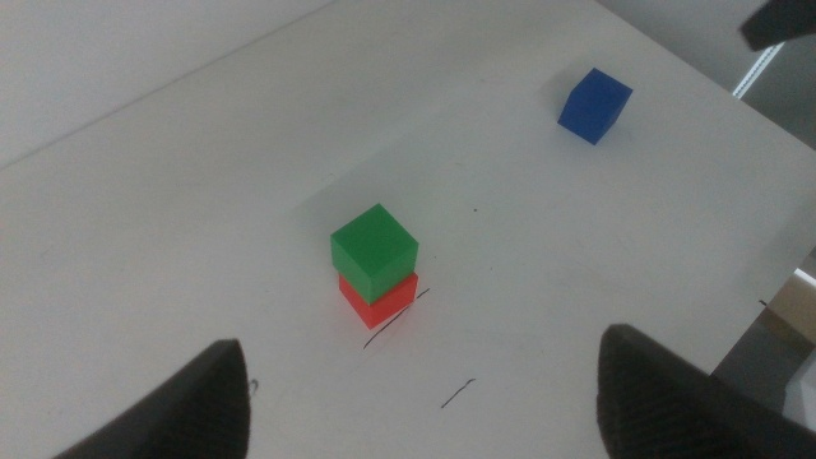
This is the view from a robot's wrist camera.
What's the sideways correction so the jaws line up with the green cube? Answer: left by 28 mm
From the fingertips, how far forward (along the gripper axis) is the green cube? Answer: 290 mm
